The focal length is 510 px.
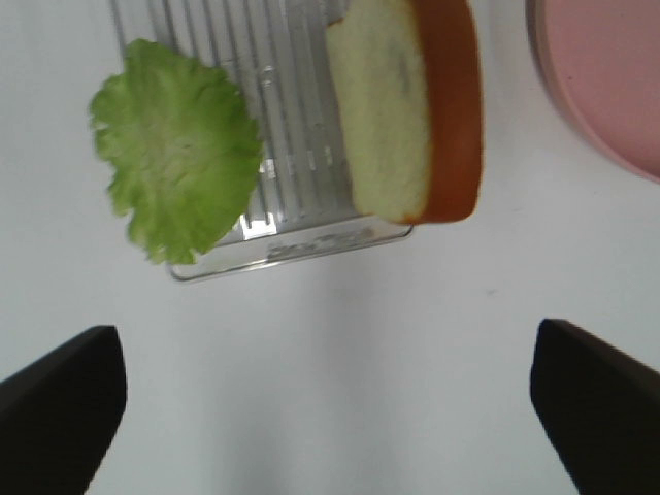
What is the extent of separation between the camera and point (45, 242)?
31.5 centimetres

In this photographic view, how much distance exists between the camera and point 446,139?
17.5 centimetres

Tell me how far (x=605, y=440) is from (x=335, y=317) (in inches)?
9.34

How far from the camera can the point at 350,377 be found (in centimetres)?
33.4

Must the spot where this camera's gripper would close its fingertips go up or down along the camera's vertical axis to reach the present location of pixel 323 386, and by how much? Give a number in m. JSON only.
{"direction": "down", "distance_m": 0.074}

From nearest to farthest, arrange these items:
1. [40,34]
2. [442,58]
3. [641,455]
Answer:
[641,455], [442,58], [40,34]

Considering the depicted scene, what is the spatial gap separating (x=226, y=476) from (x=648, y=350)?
0.949 feet

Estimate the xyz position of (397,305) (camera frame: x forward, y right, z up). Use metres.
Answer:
(0.326, 0.045, -0.052)

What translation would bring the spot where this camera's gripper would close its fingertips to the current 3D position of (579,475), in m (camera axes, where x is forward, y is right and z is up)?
(-0.017, 0.051, -0.019)

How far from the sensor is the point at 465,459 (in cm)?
34.5

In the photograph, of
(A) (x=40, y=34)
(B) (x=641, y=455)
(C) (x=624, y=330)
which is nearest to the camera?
(B) (x=641, y=455)

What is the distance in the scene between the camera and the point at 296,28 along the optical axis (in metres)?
0.298

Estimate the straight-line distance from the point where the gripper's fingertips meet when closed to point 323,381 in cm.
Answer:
22.4

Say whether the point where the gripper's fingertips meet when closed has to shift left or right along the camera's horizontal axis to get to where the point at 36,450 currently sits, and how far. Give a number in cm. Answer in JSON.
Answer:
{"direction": "left", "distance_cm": 4.9}

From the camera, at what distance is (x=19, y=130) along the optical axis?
304 mm

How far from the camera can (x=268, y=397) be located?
33.5 cm

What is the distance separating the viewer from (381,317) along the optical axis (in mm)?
327

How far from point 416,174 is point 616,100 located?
0.184 metres

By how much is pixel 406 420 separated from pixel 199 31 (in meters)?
0.276

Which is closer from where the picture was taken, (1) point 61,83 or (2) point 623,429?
(2) point 623,429

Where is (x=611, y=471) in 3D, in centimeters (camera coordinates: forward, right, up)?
(9.4, 5.2, -4.5)

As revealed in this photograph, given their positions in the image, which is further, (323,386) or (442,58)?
(323,386)

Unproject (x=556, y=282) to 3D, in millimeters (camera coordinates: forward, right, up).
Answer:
(325, 145, -36)

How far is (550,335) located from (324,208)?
210mm

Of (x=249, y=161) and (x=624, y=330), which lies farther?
(x=624, y=330)

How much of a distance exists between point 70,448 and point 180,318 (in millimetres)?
232

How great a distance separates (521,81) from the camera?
1.000ft
